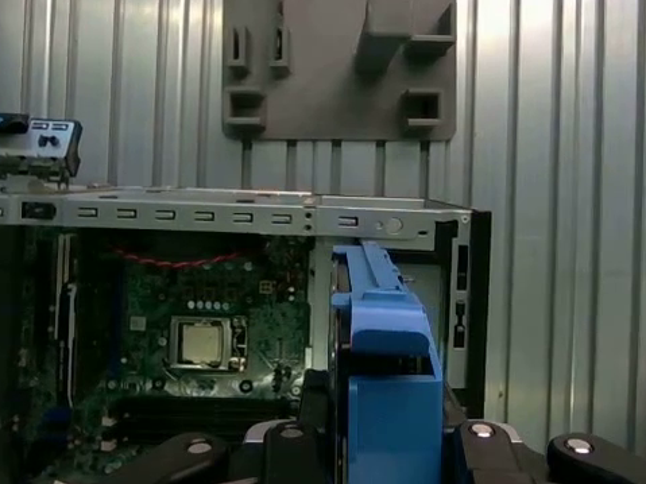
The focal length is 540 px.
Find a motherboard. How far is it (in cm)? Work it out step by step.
Location: (159, 336)
Edges: (18, 358), (305, 363)
Apparent span = √((305 − 18)² + (363 − 358)²) = 287 px
True span ≈ 24.3 cm
Distance = focal length × true span ÷ apparent span = 540 × 24.3 ÷ 287 = 45.7 cm
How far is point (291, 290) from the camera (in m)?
0.454
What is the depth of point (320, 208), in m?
0.304
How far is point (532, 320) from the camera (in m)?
0.483
